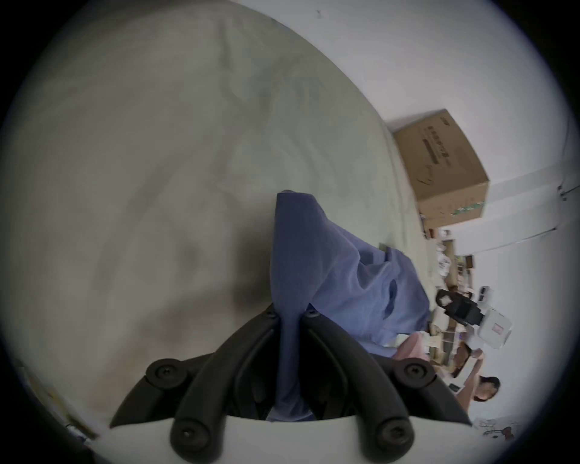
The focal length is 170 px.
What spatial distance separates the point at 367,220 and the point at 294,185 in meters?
0.17

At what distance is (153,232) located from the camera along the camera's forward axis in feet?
0.31

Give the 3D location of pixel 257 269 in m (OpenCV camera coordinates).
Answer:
(-0.027, 0.030, 0.140)

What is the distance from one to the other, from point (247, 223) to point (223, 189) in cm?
3.5

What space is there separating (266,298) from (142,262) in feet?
0.33

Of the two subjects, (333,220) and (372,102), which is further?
(372,102)

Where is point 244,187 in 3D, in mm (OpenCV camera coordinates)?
(-41, -41, 147)

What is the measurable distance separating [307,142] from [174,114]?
174mm

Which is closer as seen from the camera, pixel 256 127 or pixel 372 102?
pixel 256 127

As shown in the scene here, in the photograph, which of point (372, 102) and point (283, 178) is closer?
point (283, 178)

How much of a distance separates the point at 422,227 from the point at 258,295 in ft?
3.38

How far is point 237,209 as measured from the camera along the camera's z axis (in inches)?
5.48

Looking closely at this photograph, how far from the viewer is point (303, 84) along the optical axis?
27.3 centimetres

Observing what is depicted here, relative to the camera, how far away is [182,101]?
11.5 centimetres

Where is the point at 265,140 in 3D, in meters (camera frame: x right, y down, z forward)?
(-0.027, -0.104, 0.174)

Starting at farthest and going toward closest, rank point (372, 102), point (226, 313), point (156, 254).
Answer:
1. point (372, 102)
2. point (226, 313)
3. point (156, 254)

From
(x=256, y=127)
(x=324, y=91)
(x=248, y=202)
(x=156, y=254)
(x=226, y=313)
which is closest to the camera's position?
(x=156, y=254)

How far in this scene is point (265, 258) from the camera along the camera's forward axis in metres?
0.15

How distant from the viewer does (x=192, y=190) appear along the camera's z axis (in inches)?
4.60

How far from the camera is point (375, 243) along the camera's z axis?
0.965 ft

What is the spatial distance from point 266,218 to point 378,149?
53.4 centimetres

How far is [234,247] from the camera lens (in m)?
0.13

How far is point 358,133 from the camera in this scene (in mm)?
389
